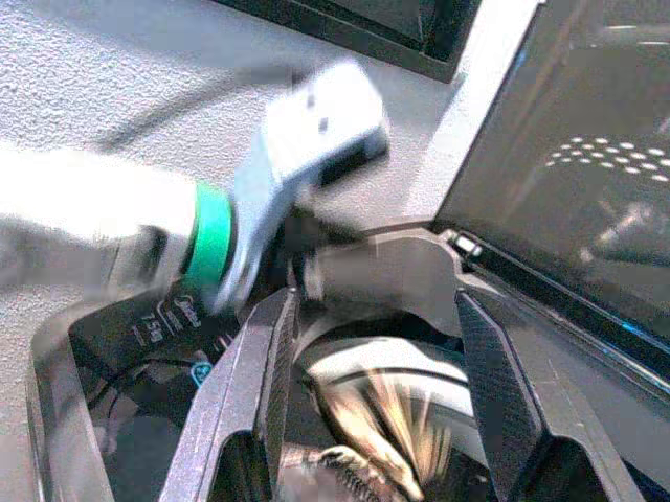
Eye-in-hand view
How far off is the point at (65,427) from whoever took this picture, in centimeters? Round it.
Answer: roughly 21 centimeters
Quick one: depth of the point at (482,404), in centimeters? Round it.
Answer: roughly 9 centimeters
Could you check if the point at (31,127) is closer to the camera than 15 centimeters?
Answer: no
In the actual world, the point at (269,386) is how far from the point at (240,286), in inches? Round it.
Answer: roughly 6 inches
